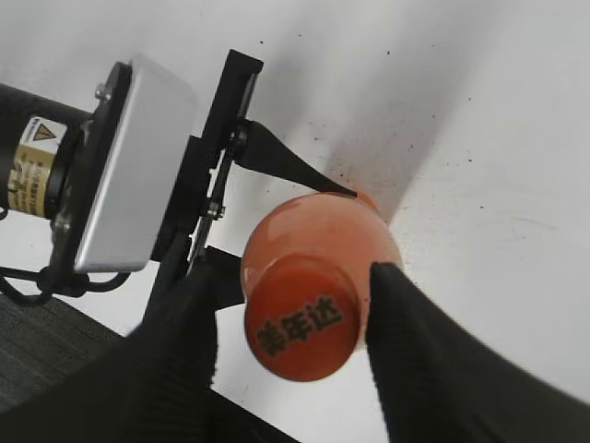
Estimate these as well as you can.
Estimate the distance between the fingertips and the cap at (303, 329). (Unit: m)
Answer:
About 0.013 meters.
